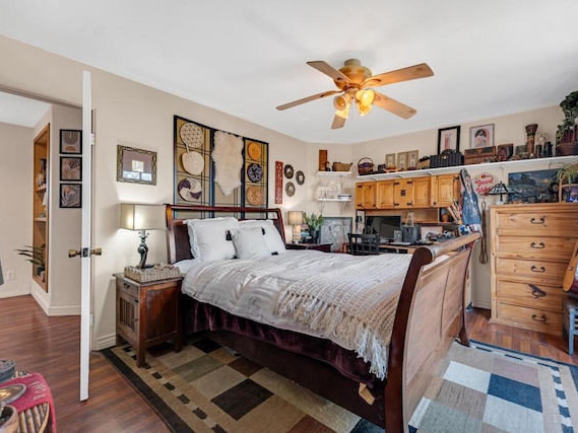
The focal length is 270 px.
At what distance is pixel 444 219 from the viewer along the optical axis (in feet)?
12.9

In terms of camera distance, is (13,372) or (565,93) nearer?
(13,372)

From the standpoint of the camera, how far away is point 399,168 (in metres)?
4.39

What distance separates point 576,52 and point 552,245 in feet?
6.12

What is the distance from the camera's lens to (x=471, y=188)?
3.56 meters

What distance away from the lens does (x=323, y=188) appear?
16.4 feet

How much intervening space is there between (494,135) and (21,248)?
688 cm

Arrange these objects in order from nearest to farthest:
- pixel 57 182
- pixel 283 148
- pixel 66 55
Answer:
pixel 66 55
pixel 57 182
pixel 283 148

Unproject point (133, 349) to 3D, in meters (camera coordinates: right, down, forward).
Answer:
(-1.43, 1.23, 2.56)

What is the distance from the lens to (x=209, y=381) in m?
2.06

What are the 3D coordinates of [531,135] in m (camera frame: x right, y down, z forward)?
(3.12, -1.04, 3.28)

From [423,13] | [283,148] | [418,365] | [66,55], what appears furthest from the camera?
[283,148]

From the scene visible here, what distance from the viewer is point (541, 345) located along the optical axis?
2520 millimetres

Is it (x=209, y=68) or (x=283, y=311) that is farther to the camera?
(x=209, y=68)

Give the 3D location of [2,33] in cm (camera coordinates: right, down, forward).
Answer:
(-223, -143, 223)

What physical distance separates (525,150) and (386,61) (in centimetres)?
244

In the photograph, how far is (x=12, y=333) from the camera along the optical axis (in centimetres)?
291

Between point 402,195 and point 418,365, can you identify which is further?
point 402,195

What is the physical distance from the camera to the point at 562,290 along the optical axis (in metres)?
2.70

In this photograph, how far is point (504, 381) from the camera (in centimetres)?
197

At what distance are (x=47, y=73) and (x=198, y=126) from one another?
1.37 m

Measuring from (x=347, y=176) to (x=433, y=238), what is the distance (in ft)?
6.31

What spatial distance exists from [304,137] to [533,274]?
3799mm
